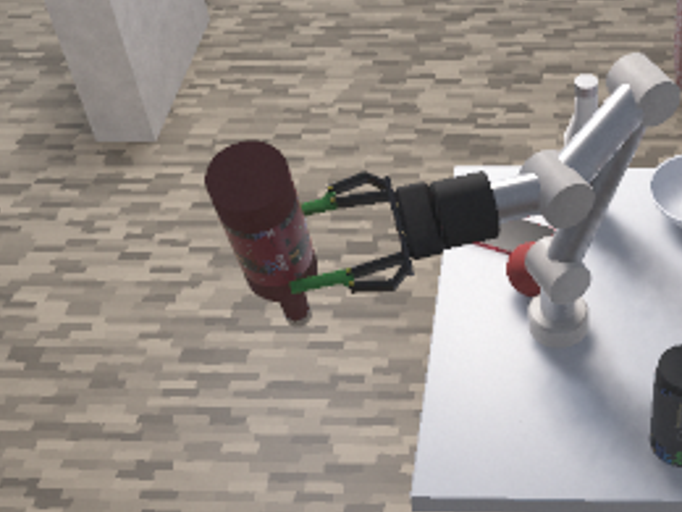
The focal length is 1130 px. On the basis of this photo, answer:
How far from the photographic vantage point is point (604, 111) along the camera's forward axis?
1.194 metres

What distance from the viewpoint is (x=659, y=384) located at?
1.192 m

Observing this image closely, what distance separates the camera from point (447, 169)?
2.909 metres

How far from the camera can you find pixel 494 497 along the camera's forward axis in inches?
49.99

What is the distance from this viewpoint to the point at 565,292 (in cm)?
134.5

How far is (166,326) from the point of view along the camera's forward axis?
2.646m

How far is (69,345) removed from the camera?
8.690 feet

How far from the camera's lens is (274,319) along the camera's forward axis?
2.614 meters

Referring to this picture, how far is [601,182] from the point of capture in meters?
1.269
